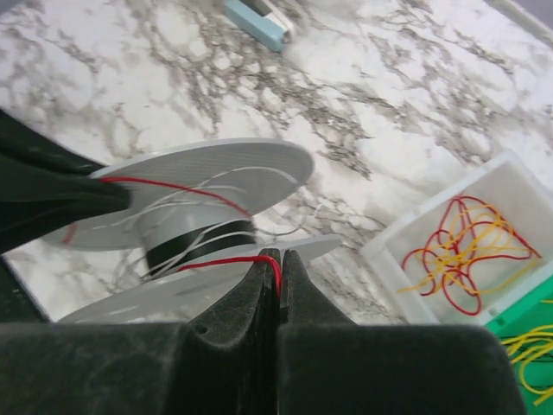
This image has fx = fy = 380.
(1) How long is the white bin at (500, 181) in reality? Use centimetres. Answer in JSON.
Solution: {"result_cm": 18.5}
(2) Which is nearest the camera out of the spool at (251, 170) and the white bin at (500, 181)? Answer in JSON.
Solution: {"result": "spool"}
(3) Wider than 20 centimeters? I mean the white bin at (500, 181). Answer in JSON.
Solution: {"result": false}
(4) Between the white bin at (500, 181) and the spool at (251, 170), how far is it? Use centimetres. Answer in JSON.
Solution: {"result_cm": 29.4}
